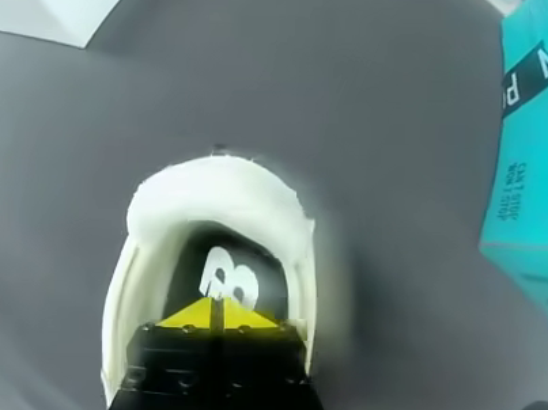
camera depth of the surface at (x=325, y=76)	184 mm
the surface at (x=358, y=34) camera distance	189 mm
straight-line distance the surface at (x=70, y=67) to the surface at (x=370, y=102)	235 mm
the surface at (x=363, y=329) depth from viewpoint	178 mm
